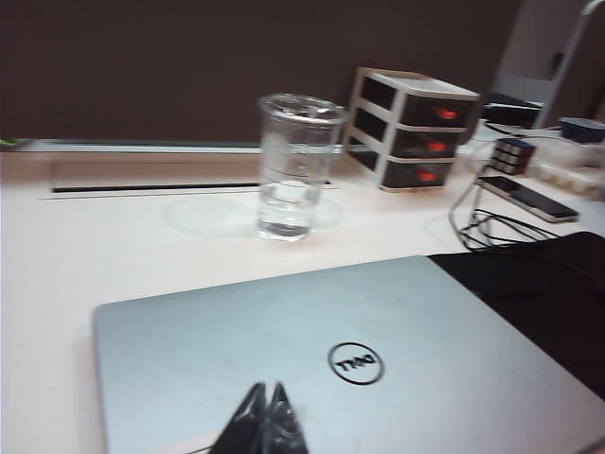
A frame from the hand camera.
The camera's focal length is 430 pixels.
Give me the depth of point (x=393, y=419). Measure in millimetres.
270
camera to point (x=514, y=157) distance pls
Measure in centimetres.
84.6
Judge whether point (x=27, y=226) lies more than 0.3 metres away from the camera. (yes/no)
yes
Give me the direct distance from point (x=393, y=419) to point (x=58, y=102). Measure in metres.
0.569
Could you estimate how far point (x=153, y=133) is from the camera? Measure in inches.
25.5
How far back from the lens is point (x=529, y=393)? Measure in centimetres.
31.1
